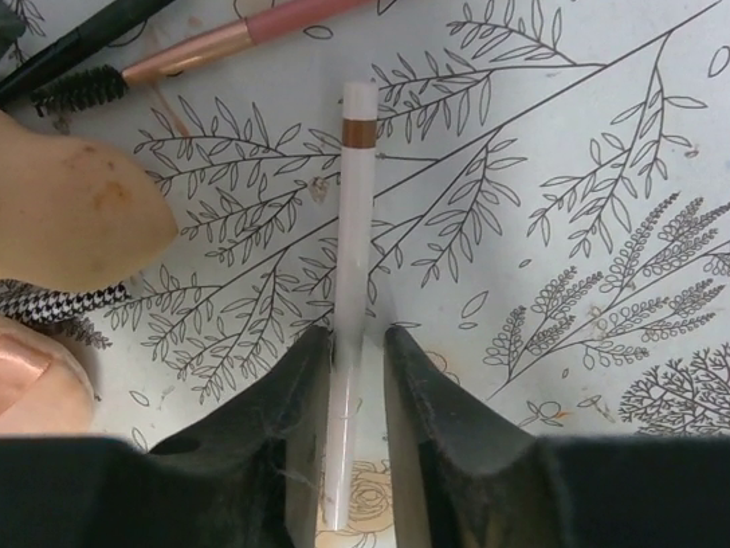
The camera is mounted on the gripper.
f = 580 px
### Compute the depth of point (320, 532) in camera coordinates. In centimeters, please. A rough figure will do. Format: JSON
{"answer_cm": 18}

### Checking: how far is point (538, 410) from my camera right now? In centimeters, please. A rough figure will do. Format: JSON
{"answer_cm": 16}

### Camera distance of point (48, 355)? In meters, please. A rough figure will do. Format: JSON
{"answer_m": 0.14}

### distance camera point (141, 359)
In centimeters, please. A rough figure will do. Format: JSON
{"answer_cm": 16}

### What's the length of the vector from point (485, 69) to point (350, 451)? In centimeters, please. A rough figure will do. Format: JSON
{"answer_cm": 11}

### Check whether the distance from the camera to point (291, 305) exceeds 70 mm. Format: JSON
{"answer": true}

